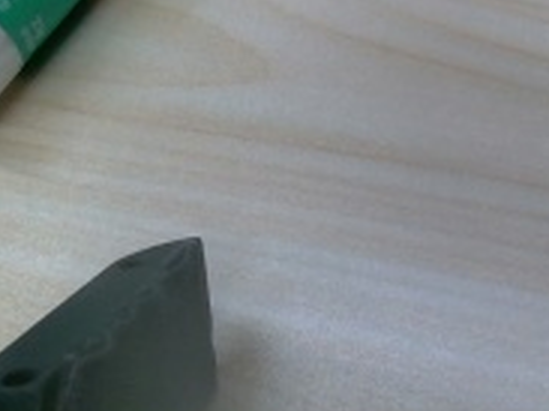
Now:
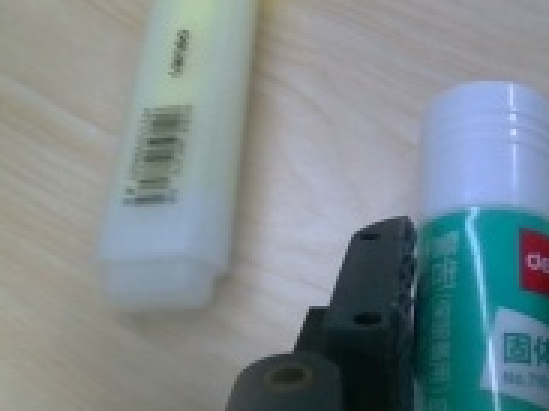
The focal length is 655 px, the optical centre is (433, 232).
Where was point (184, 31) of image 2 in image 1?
out of view
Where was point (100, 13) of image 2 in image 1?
out of view
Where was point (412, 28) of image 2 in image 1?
out of view
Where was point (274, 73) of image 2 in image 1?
out of view
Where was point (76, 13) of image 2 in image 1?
out of view
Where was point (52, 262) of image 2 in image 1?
out of view
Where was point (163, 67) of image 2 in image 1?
out of view
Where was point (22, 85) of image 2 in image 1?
out of view
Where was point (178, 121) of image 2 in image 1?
out of view
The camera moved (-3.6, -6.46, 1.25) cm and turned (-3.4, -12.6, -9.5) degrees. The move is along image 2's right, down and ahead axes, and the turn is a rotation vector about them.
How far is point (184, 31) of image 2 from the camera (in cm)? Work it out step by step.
In image 1: out of view, so can't triangulate
Estimated depth ≈ 14.3 cm
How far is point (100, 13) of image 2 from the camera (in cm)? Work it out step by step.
In image 1: out of view, so can't triangulate
Estimated depth ≈ 17.3 cm
